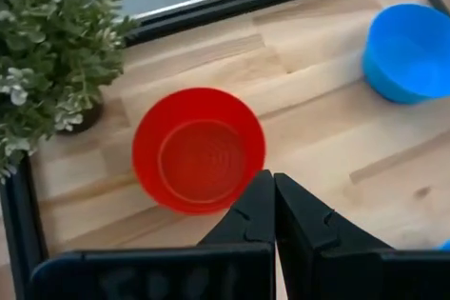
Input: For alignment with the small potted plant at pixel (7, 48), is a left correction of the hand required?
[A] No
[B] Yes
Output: B
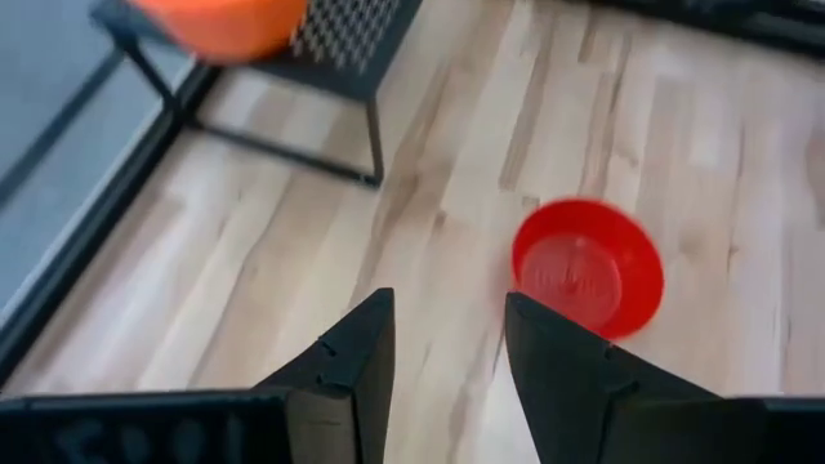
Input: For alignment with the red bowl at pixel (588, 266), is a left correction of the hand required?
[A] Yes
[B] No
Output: B
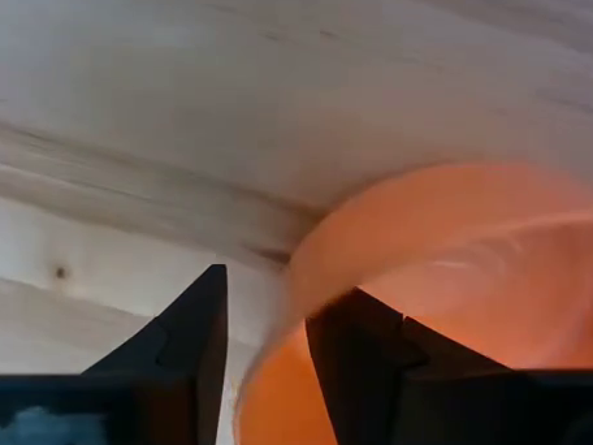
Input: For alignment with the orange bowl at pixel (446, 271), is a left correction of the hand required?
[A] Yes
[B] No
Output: B
